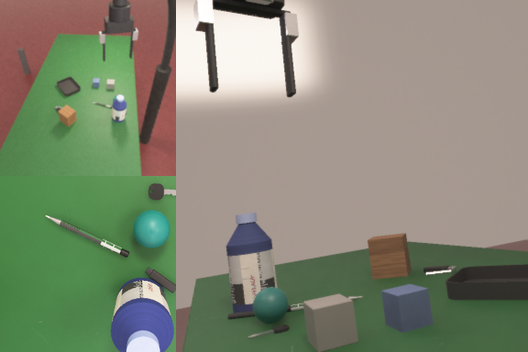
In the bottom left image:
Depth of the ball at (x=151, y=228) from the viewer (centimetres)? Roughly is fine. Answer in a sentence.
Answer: Looking through the camera, the ball at (x=151, y=228) is about 34 centimetres away.
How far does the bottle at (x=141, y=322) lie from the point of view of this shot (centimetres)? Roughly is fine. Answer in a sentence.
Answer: Relative to the camera, the bottle at (x=141, y=322) sits at a depth of 29 centimetres.
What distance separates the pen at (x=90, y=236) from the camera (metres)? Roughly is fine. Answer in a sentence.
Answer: Along the camera's viewing axis, the pen at (x=90, y=236) is 0.39 metres out.
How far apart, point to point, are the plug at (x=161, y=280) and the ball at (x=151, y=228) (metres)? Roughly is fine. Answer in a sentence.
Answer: The Euclidean distance from the plug at (x=161, y=280) to the ball at (x=151, y=228) measures 0.08 metres.
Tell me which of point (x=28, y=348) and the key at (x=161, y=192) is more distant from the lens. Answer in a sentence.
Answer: In this photo, of point (x=28, y=348) and the key at (x=161, y=192), the more distant one is point (x=28, y=348).
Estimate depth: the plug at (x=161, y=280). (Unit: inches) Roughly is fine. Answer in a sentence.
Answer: The plug at (x=161, y=280) is at a depth of 15 inches.
